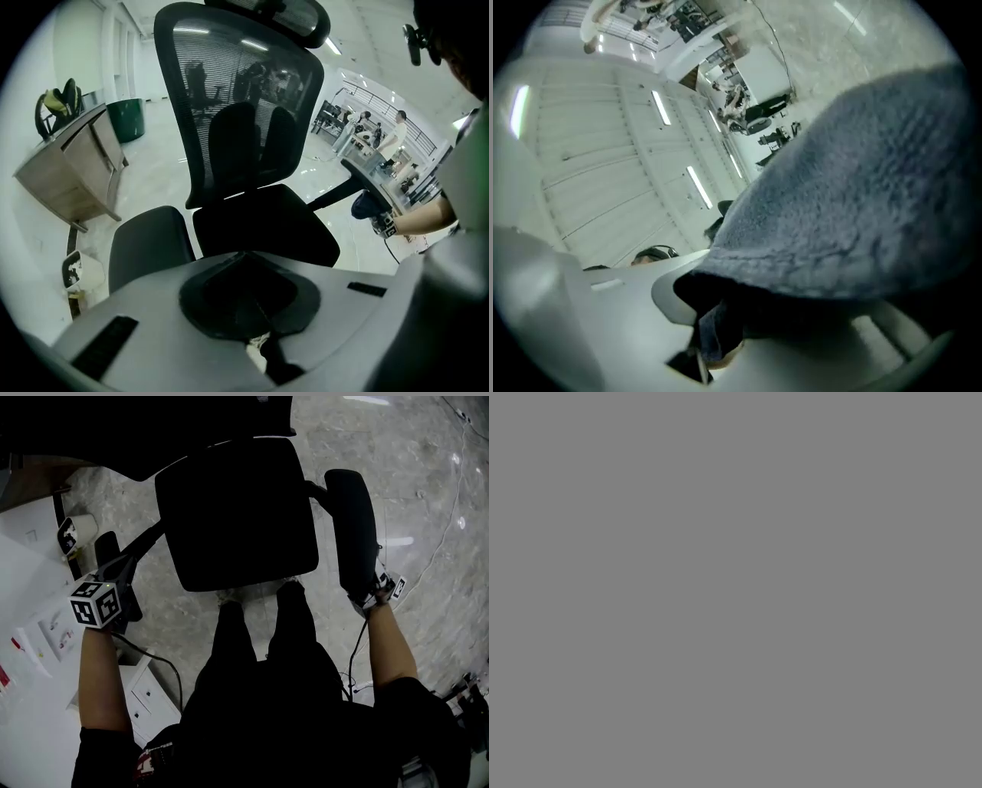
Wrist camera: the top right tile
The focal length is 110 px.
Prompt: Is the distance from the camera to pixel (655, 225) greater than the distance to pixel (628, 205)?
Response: yep

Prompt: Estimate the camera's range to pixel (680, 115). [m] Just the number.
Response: 3.29

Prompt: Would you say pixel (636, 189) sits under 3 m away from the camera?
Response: yep

